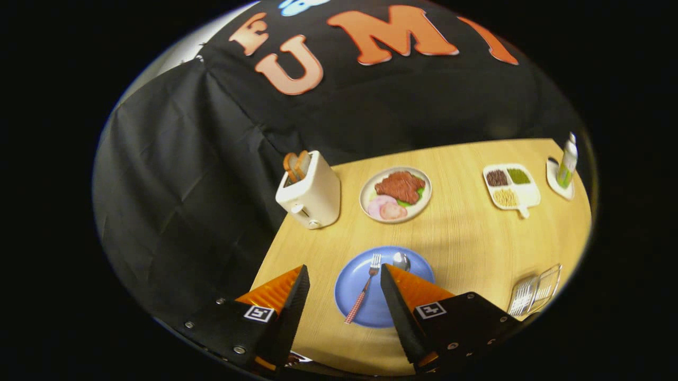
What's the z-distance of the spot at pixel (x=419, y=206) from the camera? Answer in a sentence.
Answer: From the viewpoint of this photo, the spot at pixel (x=419, y=206) is 395 mm away.
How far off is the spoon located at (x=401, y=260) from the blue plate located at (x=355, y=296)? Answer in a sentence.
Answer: The blue plate located at (x=355, y=296) and the spoon located at (x=401, y=260) sit about 125 mm from each other.
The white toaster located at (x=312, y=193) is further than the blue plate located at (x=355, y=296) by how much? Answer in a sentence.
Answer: From the camera, the white toaster located at (x=312, y=193) is more distant than the blue plate located at (x=355, y=296) by 121 mm.
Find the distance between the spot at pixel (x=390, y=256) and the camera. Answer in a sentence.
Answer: Relative to the camera, the spot at pixel (x=390, y=256) sits at a depth of 331 mm.
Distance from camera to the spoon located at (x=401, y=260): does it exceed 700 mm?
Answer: Nope
